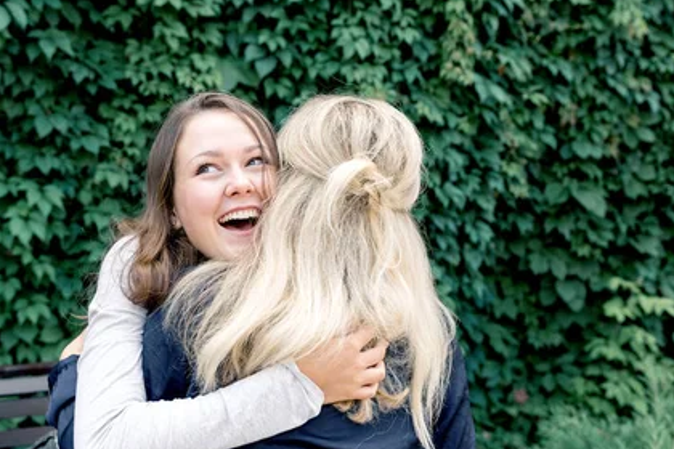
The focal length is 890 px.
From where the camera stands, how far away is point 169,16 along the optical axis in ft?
11.8

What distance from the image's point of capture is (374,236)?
177cm

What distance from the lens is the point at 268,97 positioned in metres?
3.87

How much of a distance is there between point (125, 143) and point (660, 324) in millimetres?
3227

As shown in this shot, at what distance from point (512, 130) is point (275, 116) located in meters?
1.29

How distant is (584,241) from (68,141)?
2847 mm

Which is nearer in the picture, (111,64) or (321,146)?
(321,146)

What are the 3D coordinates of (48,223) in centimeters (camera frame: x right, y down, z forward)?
(-111, 0, 343)

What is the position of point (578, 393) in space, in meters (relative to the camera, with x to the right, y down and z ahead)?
(1.33, 0.93, 4.89)

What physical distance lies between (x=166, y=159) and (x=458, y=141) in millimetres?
2399

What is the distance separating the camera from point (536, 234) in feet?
15.9

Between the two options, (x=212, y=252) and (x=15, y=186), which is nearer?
(x=212, y=252)

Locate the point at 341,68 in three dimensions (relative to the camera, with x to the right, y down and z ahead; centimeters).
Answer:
(2, -69, 393)

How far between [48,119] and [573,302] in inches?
114

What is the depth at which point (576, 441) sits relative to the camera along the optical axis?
3.56 meters

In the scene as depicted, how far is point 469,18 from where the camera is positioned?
4178 mm

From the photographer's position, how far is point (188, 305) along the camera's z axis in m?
1.74

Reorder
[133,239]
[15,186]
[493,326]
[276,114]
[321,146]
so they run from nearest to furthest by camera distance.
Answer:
[321,146] < [133,239] < [15,186] < [276,114] < [493,326]

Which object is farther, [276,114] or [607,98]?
[607,98]

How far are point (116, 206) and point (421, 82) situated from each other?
153 centimetres

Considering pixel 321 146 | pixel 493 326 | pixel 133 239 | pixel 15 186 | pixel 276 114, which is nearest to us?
pixel 321 146

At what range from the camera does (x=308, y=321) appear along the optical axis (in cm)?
164

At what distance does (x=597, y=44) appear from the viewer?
4.74m
